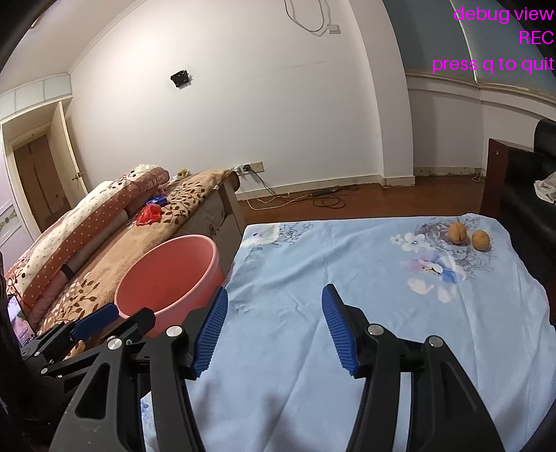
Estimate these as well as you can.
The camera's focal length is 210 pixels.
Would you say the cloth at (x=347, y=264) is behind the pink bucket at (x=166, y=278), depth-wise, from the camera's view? no
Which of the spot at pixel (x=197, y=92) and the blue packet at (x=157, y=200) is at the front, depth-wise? blue packet at (x=157, y=200)
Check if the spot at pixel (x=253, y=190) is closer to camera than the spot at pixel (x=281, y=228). no
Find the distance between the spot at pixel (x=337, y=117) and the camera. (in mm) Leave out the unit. 1445
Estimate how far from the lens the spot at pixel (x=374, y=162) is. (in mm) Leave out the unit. 1591
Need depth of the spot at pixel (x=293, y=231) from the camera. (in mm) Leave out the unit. 408
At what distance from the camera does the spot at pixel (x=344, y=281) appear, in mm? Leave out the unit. 286
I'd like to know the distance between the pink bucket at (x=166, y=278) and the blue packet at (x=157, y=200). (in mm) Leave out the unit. 384
